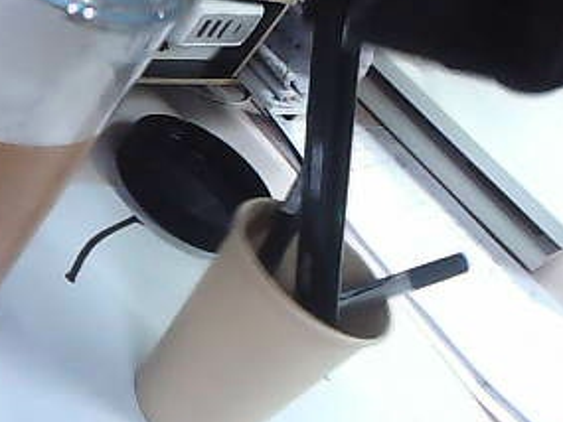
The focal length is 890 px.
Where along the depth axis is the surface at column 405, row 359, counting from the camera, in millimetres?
About 539 mm from the camera.

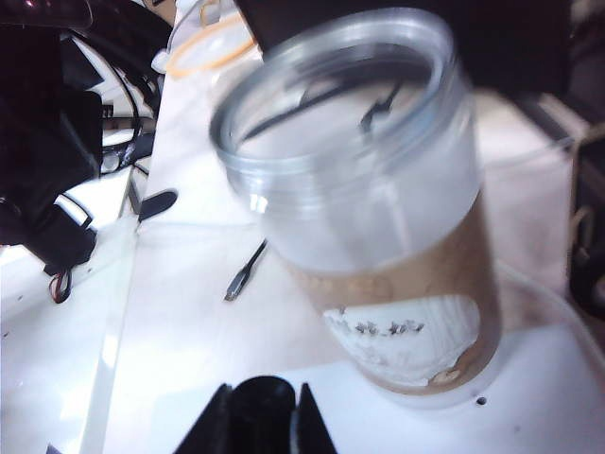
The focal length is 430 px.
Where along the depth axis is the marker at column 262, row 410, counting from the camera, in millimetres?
About 85 mm from the camera.

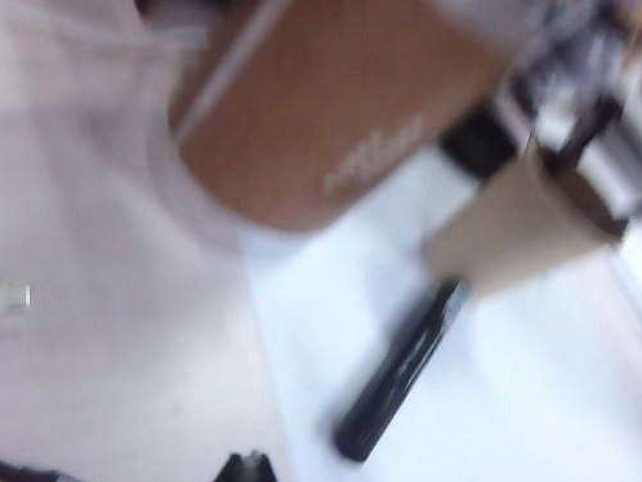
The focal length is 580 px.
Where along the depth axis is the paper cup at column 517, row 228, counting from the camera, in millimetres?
About 311 mm from the camera.

